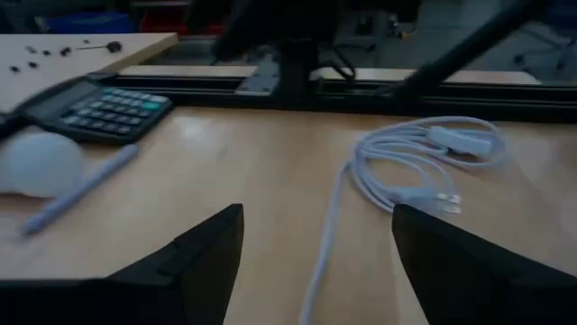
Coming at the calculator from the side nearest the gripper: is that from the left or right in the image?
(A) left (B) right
(B) right
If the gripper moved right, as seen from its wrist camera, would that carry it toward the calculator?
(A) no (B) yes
(A) no
